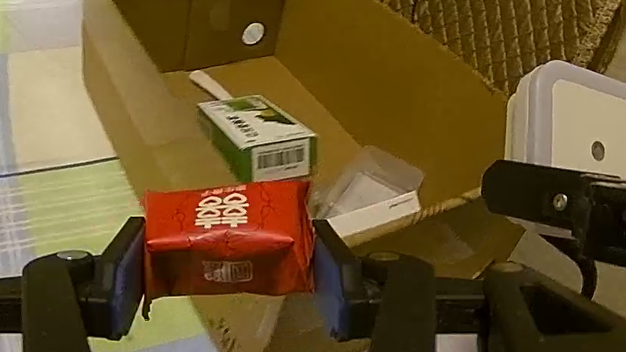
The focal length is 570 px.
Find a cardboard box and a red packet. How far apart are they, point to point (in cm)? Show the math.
Cardboard box: at (345, 65), depth ≈ 50.9 cm
Red packet: at (248, 236), depth ≈ 13.5 cm
Offset across the image ≈ 11.6 cm
Depth offset = 50.9 - 13.5 = 37.4 cm
Straight-line distance = √(offset across the image² + depth offset²) = √(11.6² + 37.4²) = 39.2 cm
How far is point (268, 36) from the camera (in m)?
0.595
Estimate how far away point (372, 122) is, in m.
0.486
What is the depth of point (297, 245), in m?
0.133
